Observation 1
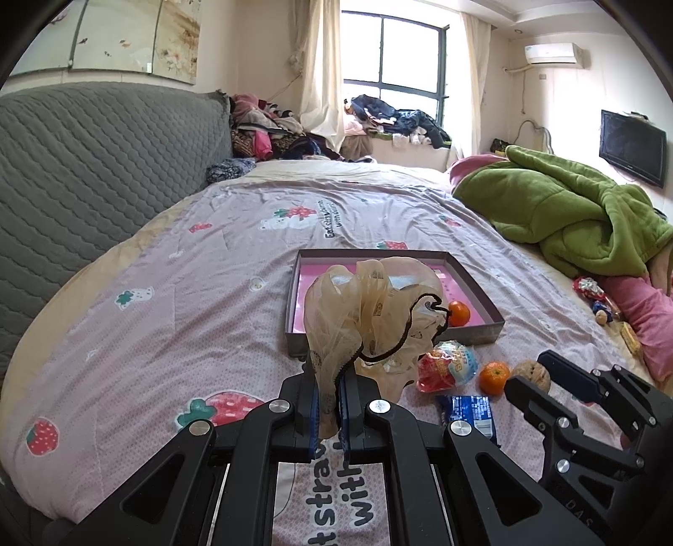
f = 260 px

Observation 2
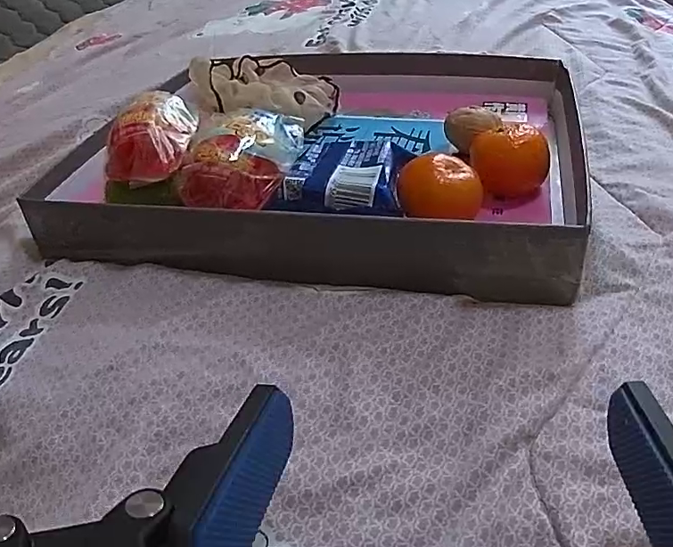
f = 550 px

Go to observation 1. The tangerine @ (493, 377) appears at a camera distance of 243 mm.
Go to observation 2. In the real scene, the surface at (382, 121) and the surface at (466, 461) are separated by 258 mm, point to point.
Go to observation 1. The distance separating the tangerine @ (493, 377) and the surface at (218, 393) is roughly 308 mm.
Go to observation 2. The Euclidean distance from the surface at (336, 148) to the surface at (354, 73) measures 162 mm.
